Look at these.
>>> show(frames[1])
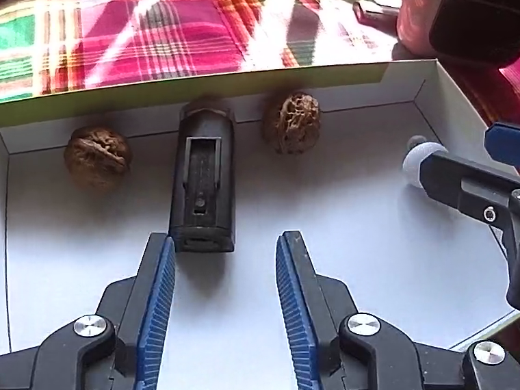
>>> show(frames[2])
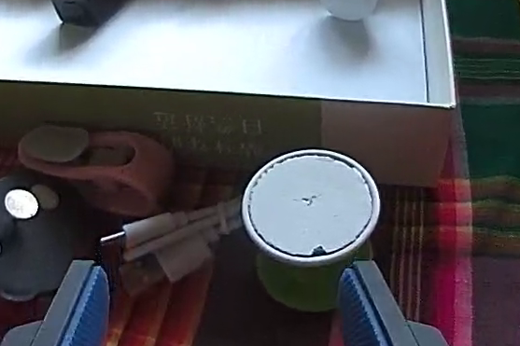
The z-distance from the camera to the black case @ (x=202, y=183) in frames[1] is 16.9 centimeters.
